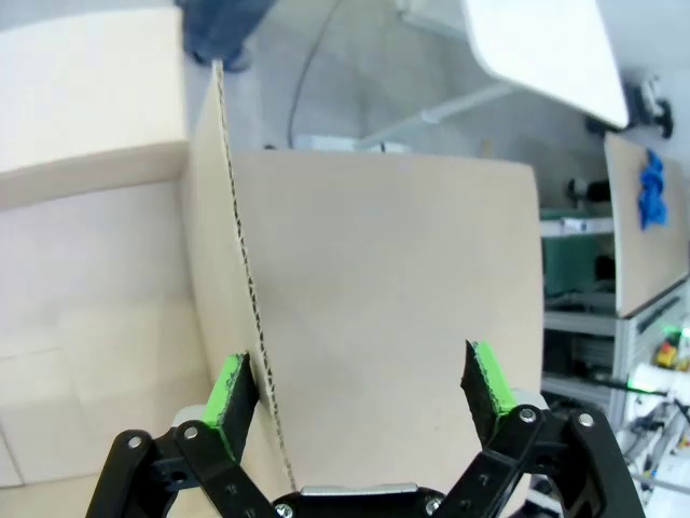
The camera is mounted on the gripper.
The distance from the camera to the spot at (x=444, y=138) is 168.9 cm.
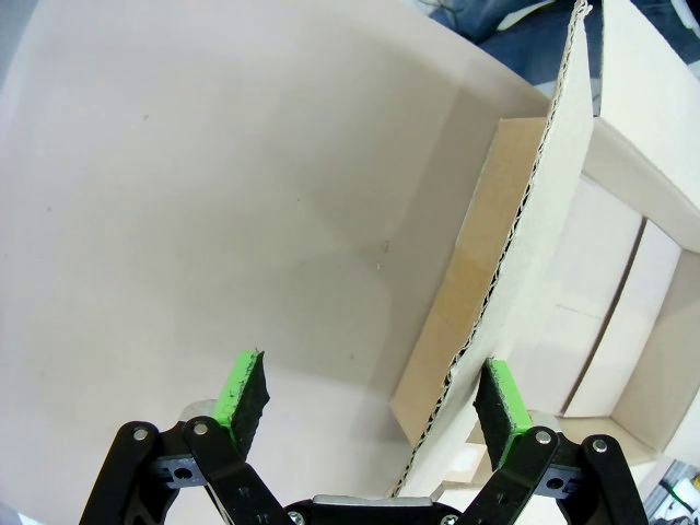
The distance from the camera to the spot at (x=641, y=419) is 37.4 cm.
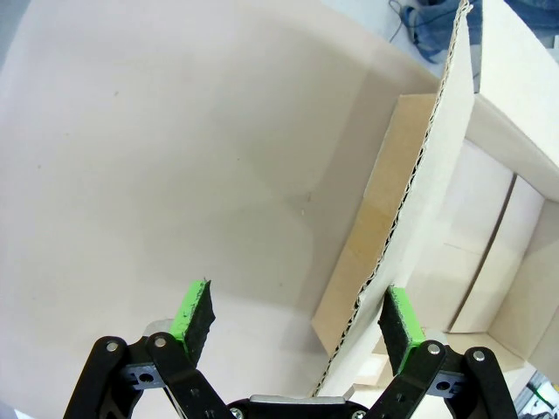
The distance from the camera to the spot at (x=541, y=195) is 37.4 cm.
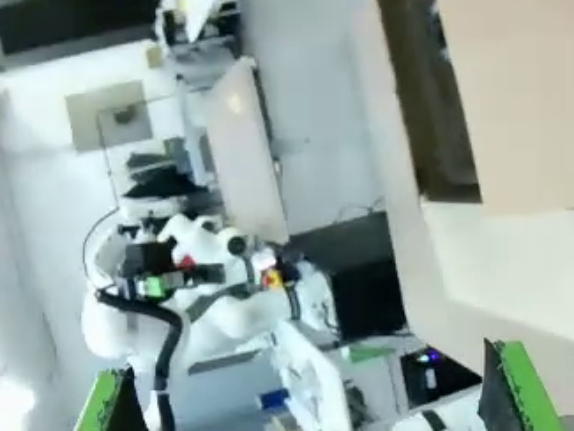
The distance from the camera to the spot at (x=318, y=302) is 211.3 cm.
